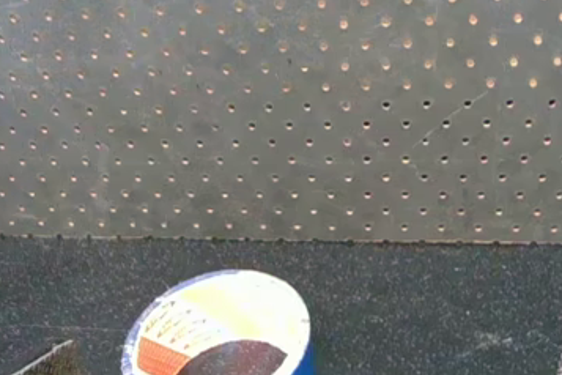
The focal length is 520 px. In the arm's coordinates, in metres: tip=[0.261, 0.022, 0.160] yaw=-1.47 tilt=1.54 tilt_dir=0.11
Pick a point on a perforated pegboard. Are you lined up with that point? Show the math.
Perforated pegboard: pixel (451, 87)
Spot straight below the gripper: below the image
Error right in the image ≈ 0.075 m
Error up in the image ≈ 0.245 m
Image right, in the arm's axes = (cos(yaw), sin(yaw)) = (cos(-1.47), sin(-1.47)) = (0.101, -0.995)
Image up, in the arm's axes = (-sin(yaw), cos(yaw)) = (0.995, 0.101)
Move = error right × image right + error up × image up = 0.075 × (0.101, -0.995) + 0.245 × (0.995, 0.101) = (0.251, -0.050) m
Target = tip + move = (0.261, 0.022) + (0.251, -0.050) = (0.512, -0.028) m
Length of the move = √(0.251² + (-0.050)²) = 0.256 m
Lined up (within 0.02 m)? 0.256 ≥ 0.02, so no
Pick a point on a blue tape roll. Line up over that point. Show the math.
Blue tape roll: pixel (219, 363)
Spot straight below the gripper: below the image
Error right in the image ≈ -0.069 m
Error up in the image ≈ 0.132 m
Image right, in the arm's axes = (cos(yaw), sin(yaw)) = (cos(-1.47), sin(-1.47)) = (0.101, -0.995)
Image up, in the arm's axes = (-sin(yaw), cos(yaw)) = (0.995, 0.101)
Move = error right × image right + error up × image up = -0.069 × (0.101, -0.995) + 0.132 × (0.995, 0.101) = (0.124, 0.082) m
Target = tip + move = (0.261, 0.022) + (0.124, 0.082) = (0.385, 0.104) m
Length of the move = √(0.124² + 0.082²) = 0.149 m
Lined up before moving (within 0.02 m)? 0.149 ≥ 0.02, so no
